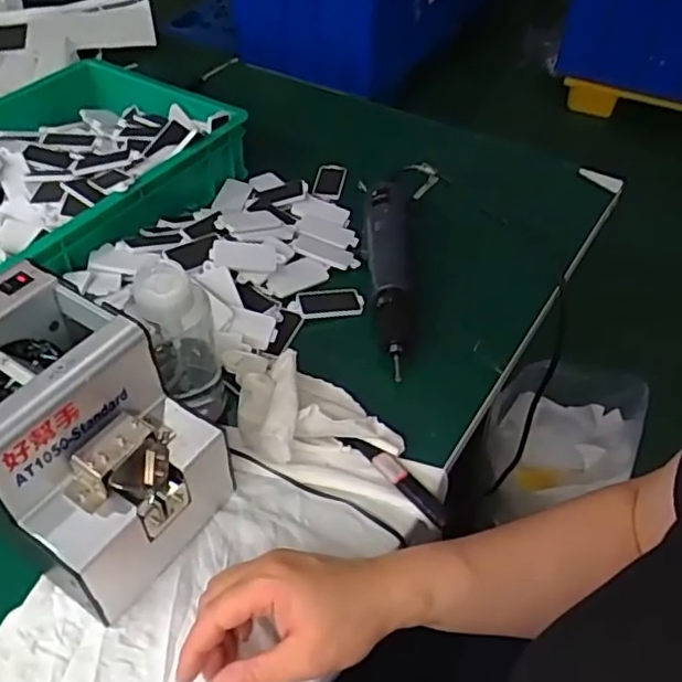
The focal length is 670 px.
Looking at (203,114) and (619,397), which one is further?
(619,397)

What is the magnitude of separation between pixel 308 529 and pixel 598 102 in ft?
7.337

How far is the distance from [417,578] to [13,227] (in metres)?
0.470

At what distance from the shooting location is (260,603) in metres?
0.385

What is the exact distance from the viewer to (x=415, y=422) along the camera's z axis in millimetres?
543

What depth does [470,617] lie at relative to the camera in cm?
42.4

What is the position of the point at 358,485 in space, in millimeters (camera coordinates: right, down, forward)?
(13, 109, 504)

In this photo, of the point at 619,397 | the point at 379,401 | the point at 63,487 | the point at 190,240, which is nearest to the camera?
the point at 63,487

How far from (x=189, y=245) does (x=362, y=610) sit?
376mm

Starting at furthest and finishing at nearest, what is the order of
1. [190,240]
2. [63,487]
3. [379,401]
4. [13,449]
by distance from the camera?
[190,240] > [379,401] > [63,487] > [13,449]

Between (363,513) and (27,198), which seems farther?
(27,198)

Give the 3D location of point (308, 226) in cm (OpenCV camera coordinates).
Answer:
(-3.4, -12.0, 70.2)

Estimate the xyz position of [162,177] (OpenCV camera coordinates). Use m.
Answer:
(-0.178, -0.164, 0.667)

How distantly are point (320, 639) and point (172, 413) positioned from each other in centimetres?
17.6

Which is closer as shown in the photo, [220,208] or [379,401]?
[379,401]

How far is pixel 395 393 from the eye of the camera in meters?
0.554

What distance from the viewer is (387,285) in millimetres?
605

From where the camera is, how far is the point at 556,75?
92.63 inches

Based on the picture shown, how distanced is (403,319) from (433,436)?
111 mm

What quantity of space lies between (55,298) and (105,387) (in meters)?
0.085

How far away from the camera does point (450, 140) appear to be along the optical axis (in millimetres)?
860

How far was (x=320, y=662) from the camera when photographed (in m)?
0.380

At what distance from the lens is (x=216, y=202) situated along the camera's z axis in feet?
2.350
